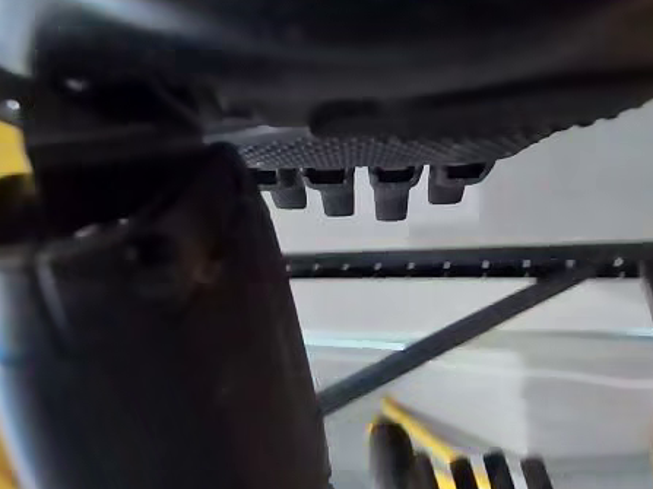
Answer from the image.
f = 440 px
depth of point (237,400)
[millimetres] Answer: I'd estimate 56 mm.
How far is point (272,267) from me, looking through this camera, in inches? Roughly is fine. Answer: Around 3 in.
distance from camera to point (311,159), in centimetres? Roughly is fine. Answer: About 9 cm from the camera.
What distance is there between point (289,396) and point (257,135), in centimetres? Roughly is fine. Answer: Straight line: 4 cm.
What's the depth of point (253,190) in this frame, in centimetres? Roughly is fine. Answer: Roughly 7 cm.
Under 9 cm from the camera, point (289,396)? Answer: yes
